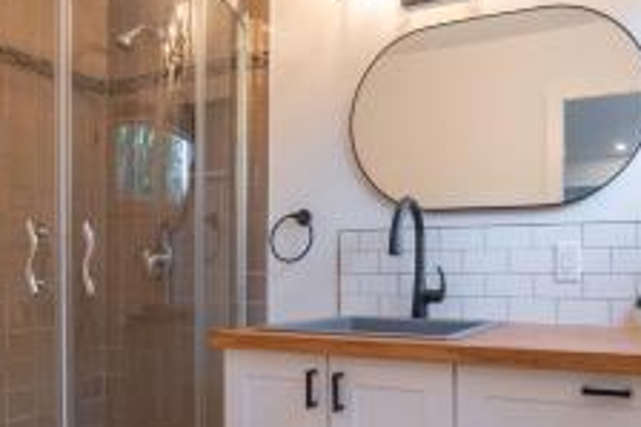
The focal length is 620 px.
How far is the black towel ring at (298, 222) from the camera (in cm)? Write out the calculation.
Edge pixels: (291, 210), (291, 264)
Actual size ≈ 19.5 cm
Apparent size = 264 - 210 = 54 px
Depth = focal length × actual size / apparent size = 620 × 19.5 / 54 = 223.9 cm
